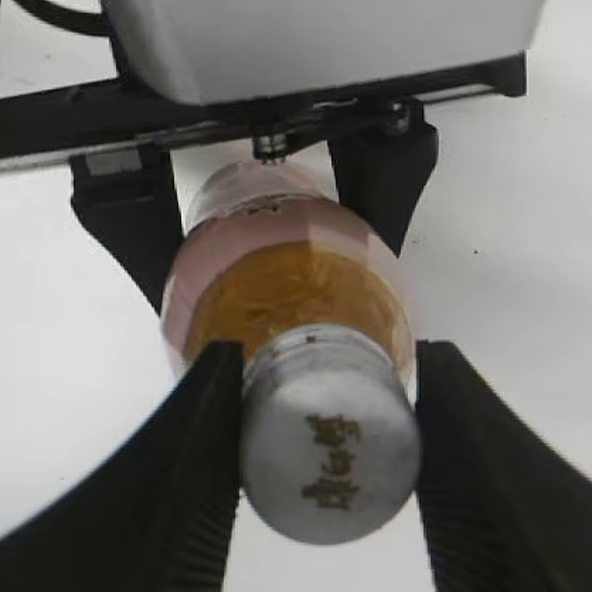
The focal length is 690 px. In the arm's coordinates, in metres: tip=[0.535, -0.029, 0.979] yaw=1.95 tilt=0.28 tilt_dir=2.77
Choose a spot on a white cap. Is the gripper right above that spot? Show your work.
White cap: pixel (332, 453)
Spot straight below the gripper: (332, 396)
Gap right in the picture ≈ -0.004 m
Gap up in the picture ≈ 0.000 m
Picture right, in the arm's axes = (cos(yaw), sin(yaw)) = (cos(1.95), sin(1.95)) = (-0.370, 0.929)
Picture up, in the arm's axes = (-sin(yaw), cos(yaw)) = (-0.929, -0.370)
Move = gap right × picture right + gap up × picture up = -0.004 × (-0.370, 0.929) + 0.000 × (-0.929, -0.370) = (0.001, -0.004) m
New position = tip + move = (0.535, -0.029) + (0.001, -0.004) = (0.536, -0.033) m
Distance to move = √(0.001² + (-0.004)²) = 0.004 m
Lined up (within 0.02 m)? 0.004 < 0.02, so yes
